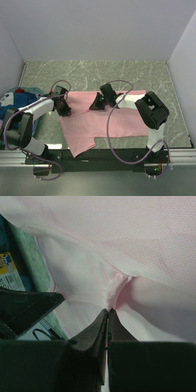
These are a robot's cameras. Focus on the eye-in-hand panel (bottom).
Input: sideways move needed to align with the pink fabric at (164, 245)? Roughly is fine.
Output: About 0.03 meters right.
